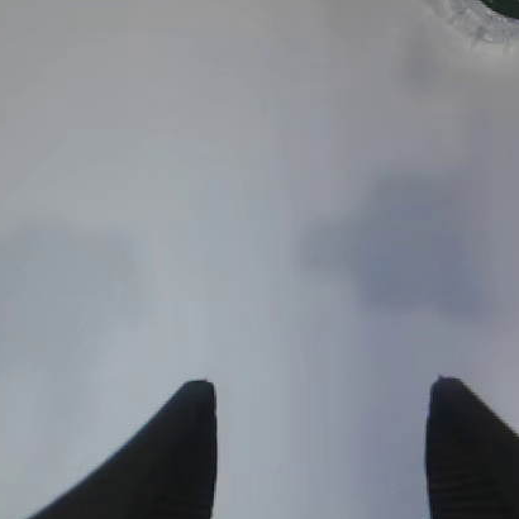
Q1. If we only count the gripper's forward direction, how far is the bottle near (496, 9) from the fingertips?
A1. Something like 8.1in.

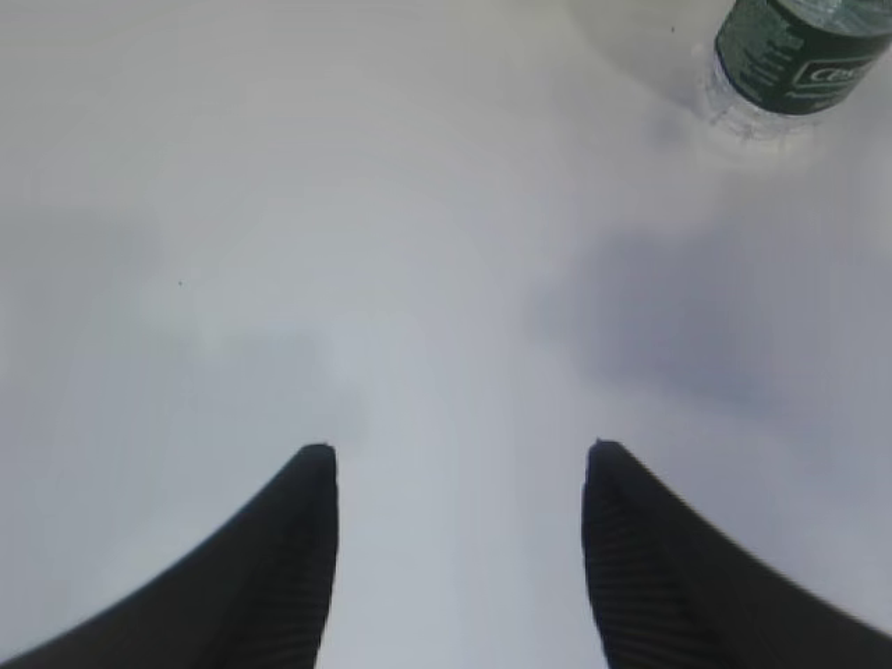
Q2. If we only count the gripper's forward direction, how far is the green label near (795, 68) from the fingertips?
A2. Something like 6.8in.

